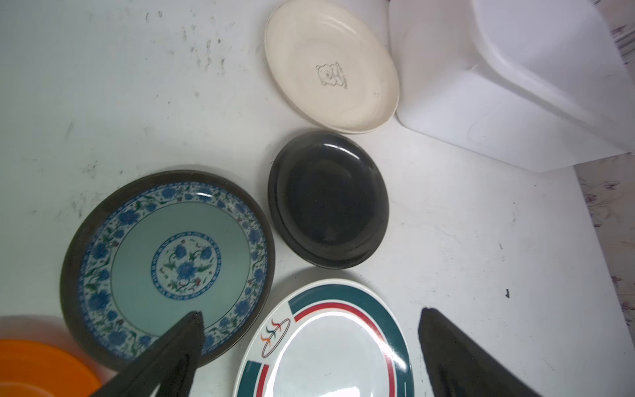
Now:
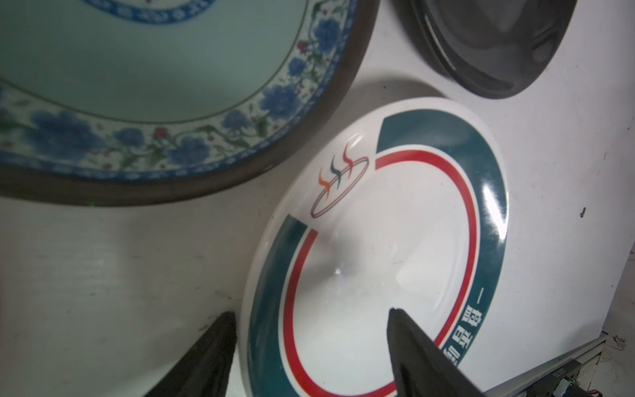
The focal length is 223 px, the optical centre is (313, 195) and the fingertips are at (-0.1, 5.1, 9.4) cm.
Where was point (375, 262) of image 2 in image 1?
[313, 377]
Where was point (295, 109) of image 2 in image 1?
[247, 310]
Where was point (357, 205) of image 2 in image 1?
[291, 345]
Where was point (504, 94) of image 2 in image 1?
[365, 258]
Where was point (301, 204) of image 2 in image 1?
[254, 353]
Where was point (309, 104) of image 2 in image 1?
[253, 306]
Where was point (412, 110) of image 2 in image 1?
[310, 288]
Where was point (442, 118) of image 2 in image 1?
[327, 286]
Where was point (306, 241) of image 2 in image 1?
[262, 372]
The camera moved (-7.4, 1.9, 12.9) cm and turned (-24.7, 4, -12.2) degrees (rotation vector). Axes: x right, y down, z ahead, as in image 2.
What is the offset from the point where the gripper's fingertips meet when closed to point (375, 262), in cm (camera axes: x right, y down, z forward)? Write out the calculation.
Match in image 1: (313, 377)
Lens distortion: small
With the camera's turn undone = (313, 377) rotated by (24.7, -4, 12.2) degrees = (277, 249)
Shift in x = 277 - 375 = -98 px
Pixels from centre = 277 - 313 = -36 px
Depth = (focal length * move right - pixels from centre * move ahead) / shift = (223 * (-7.4) - (-36) * 12.9) / (-98) = (-1650.2 - (-464.4)) / (-98) = -1185.8 / (-98) = 12.1 cm
Right of the camera ≈ 3.4 cm
Down from the camera ≈ 3.4 cm
Offset = (right, down, depth) - fingertips = (3.4, 3.4, 12.1) - (-0.1, 5.1, 9.4) = (3.5, -1.7, 2.7) cm
If I closed now, would that point be between the fingertips? no
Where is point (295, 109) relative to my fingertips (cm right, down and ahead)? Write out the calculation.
Match in image 1: (247, 310)
Lens distortion: small, but non-square pixels can throw off triangulation
Depth by eye ≈ 7.9 cm
Right of the camera ≈ -0.6 cm
Down from the camera ≈ -2.8 cm
Offset = (right, down, depth) - fingertips = (-0.6, -2.8, 7.9) - (-0.1, 5.1, 9.4) = (-0.5, -7.9, -1.5) cm
If I closed now, would that point be between the fingertips? no
